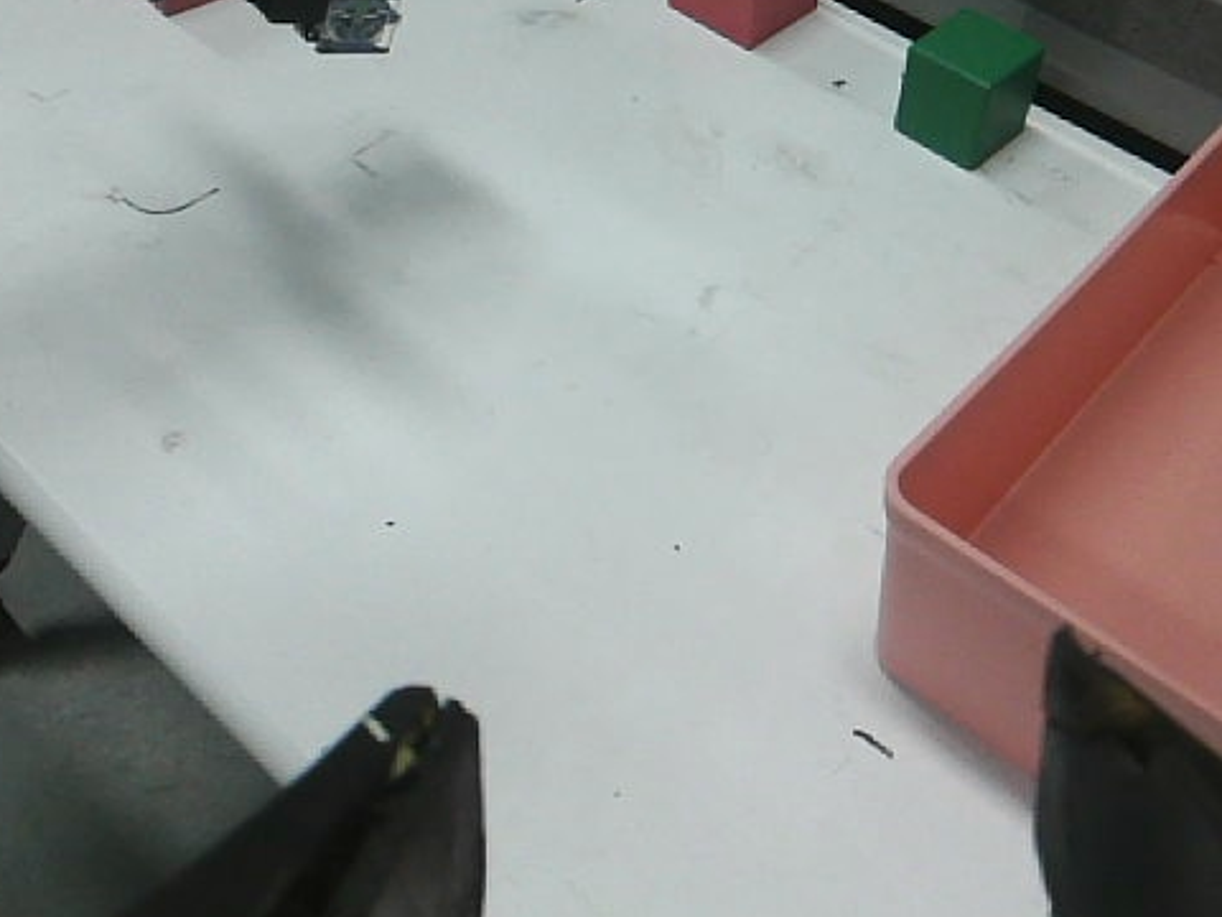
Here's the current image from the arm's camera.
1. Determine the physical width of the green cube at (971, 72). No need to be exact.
6 cm.
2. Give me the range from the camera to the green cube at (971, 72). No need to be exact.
59 cm.
